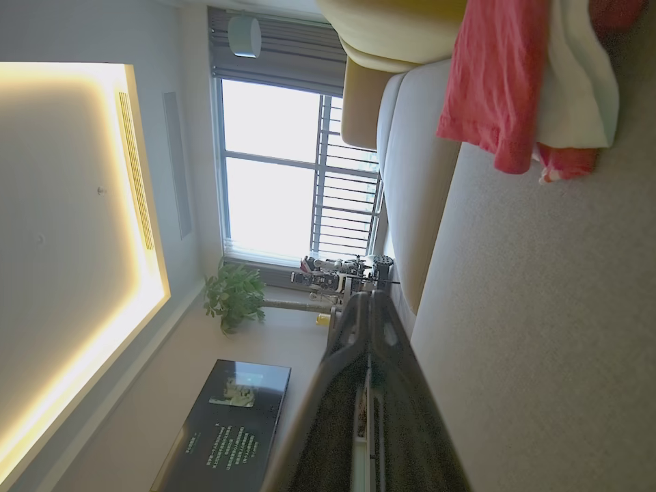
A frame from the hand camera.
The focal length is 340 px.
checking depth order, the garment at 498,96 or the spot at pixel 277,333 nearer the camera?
garment at 498,96
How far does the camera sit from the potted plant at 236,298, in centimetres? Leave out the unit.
376.4
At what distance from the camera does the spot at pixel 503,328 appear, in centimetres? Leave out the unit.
22.6
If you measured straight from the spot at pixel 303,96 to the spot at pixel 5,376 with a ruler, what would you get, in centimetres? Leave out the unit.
346.4
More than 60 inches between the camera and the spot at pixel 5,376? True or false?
true
